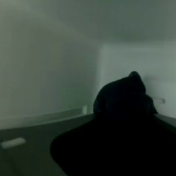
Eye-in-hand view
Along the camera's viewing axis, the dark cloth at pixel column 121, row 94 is 0.090 m out.
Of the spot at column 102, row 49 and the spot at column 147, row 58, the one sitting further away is the spot at column 102, row 49.
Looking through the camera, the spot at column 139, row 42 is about 0.103 m away.
